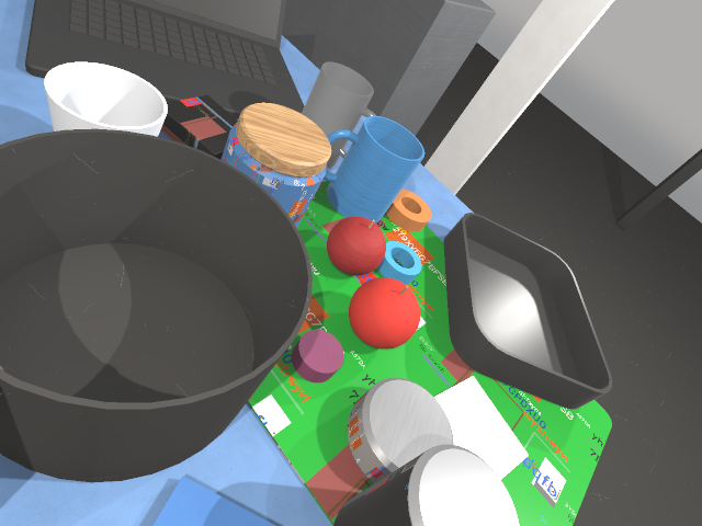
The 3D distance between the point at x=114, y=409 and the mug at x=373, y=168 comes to 37.2 cm.
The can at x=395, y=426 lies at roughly 34.3 cm from the camera.
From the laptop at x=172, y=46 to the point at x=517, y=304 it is 58.4 cm.
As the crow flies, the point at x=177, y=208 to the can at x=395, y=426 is 24.6 cm.
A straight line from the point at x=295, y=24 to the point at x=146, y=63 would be 101.6 cm long.
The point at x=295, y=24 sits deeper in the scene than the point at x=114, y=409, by 123.1 cm.
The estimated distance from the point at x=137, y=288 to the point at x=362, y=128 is 29.0 cm.
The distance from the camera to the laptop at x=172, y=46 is 60.1 cm.
